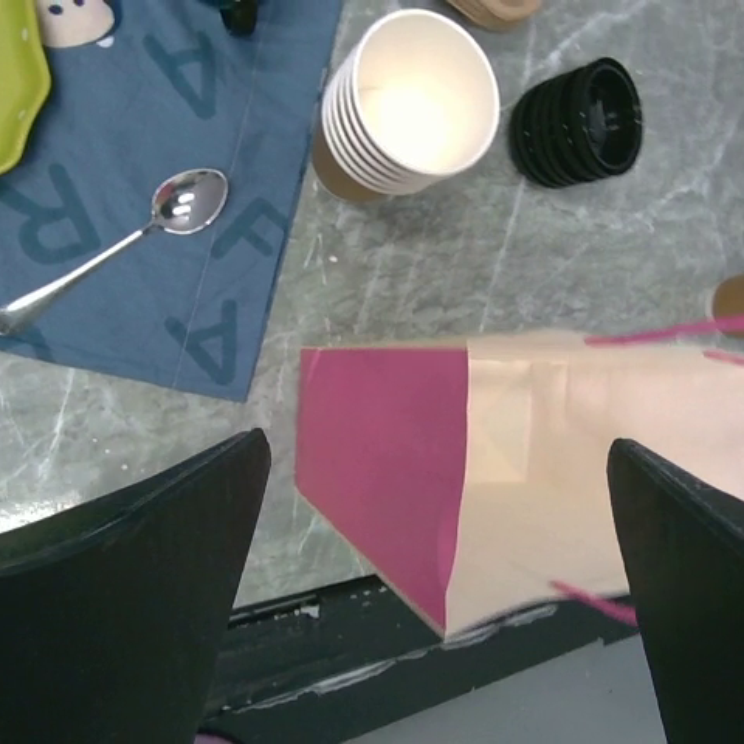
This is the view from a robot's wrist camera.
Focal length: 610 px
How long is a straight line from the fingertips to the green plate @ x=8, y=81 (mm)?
392

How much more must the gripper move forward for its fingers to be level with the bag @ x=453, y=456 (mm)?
41

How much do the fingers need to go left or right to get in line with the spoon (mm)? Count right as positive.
-180

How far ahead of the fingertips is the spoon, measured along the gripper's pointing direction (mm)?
263

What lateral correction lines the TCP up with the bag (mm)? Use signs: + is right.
+3

